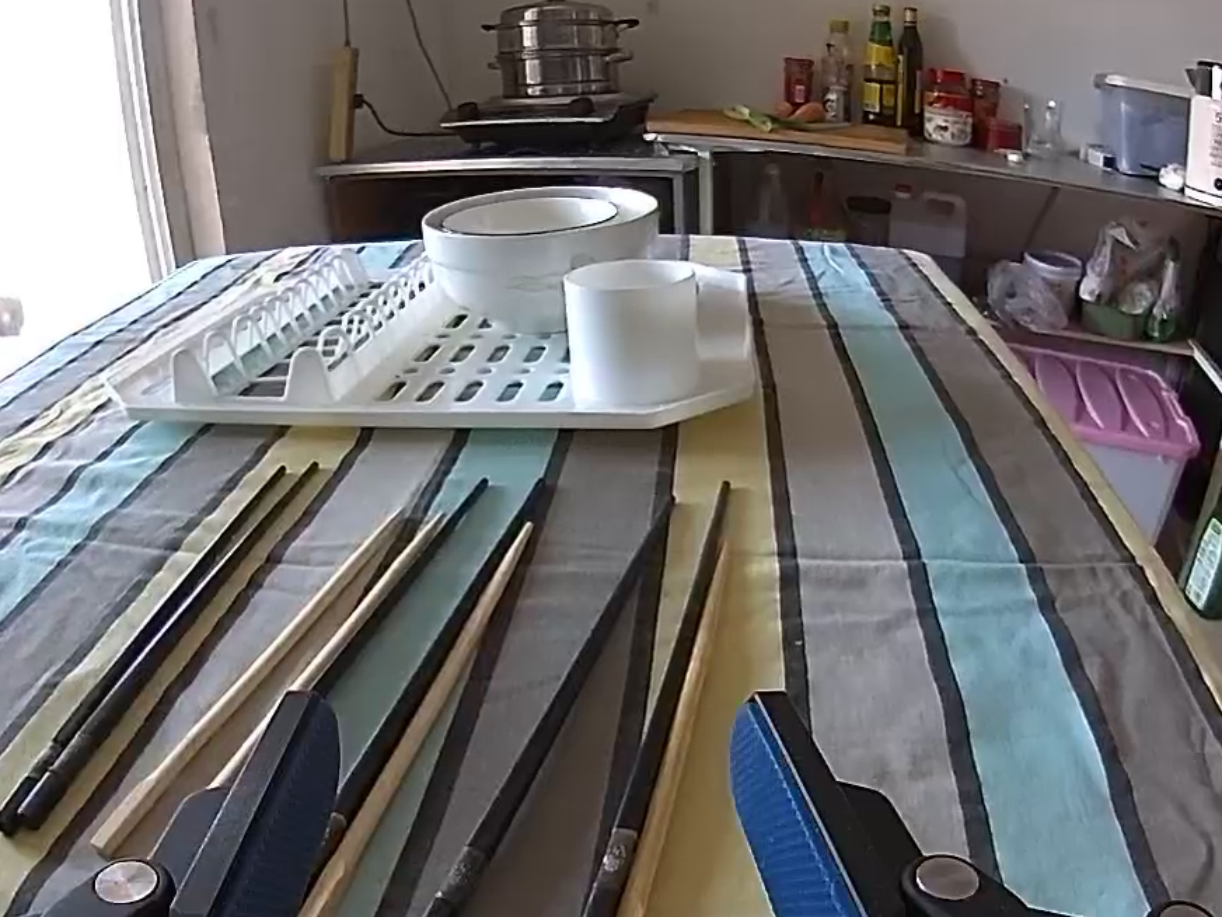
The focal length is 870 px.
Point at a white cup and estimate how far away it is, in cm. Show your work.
Position in the image: (631, 316)
Endpoints: (567, 334), (696, 332)
Span in pixels = √((696 - 567)² + (334 - 332)²) = 129 px
Real span ≈ 6.3 cm
Distance from the camera = focal length · real span / span in pixels = 870 · 6.3 / 129 = 42.5 cm
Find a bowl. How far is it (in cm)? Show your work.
Position in the image: (506, 247)
Endpoints: (431, 264), (646, 255)
Span in pixels = √((646 - 431)² + (264 - 255)²) = 215 px
Real span ≈ 13.0 cm
Distance from the camera = focal length · real span / span in pixels = 870 · 13.0 / 215 = 52.6 cm
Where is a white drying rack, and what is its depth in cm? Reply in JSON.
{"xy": [366, 355], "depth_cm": 50.2}
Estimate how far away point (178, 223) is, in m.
1.38
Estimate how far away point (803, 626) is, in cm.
28.8
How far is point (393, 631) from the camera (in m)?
0.30
